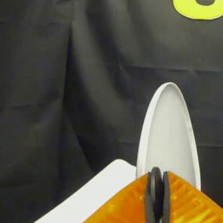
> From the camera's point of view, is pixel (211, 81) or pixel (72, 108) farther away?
Pixel (72, 108).
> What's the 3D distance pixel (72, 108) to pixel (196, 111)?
Approximately 24.0 inches.
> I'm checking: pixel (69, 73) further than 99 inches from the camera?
Nope.
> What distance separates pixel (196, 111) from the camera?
Approximately 37.9 inches.
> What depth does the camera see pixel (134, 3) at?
Approximately 38.9 inches.
